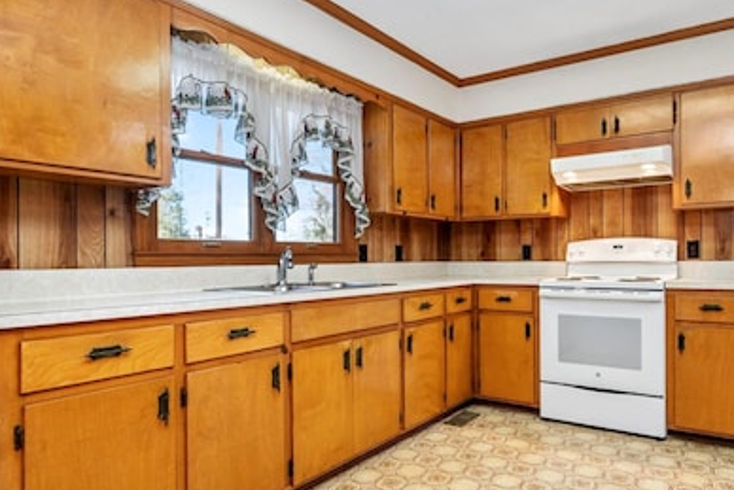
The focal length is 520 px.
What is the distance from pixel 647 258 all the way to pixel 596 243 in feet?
1.26

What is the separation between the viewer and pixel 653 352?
2.92m

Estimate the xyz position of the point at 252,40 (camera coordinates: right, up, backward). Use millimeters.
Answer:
(-541, 1020, -2728)

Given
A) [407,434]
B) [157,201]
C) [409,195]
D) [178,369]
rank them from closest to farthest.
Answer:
1. [178,369]
2. [157,201]
3. [407,434]
4. [409,195]

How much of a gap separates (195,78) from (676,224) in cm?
308

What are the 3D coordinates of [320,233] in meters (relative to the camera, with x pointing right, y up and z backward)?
(-0.27, 0.08, -3.55)

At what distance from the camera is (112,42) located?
87.5 inches

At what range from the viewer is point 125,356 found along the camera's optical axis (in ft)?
6.28

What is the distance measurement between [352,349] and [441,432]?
3.23 feet

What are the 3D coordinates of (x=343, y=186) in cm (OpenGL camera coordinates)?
(-13, 41, -367)

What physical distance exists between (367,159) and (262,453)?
2.05 meters

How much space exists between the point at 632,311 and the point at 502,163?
1575mm

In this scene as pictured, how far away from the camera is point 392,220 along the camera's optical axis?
158 inches

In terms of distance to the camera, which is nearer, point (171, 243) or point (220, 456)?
point (220, 456)

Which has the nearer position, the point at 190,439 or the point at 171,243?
the point at 190,439

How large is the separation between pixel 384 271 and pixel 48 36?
2416 mm

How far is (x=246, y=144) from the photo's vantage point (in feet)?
9.46

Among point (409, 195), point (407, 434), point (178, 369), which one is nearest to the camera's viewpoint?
point (178, 369)

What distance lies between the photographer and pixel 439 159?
410cm

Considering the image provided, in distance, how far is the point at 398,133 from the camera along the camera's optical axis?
3.69m

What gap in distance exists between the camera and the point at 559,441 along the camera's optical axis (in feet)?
9.80

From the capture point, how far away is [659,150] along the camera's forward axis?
309 cm

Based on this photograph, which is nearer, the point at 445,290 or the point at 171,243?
the point at 171,243
